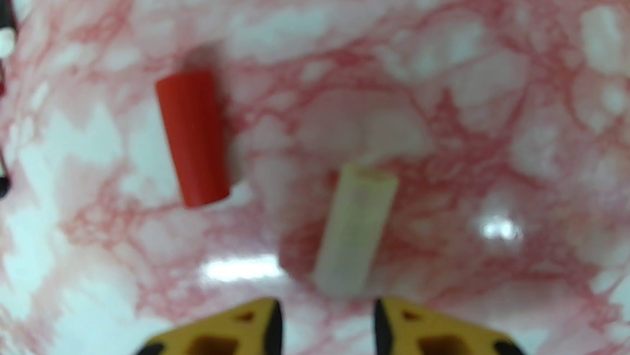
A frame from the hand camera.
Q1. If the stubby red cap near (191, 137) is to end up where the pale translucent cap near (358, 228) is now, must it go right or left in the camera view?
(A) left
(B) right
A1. (B) right

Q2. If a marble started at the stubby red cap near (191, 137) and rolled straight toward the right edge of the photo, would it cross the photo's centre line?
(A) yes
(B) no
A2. (A) yes

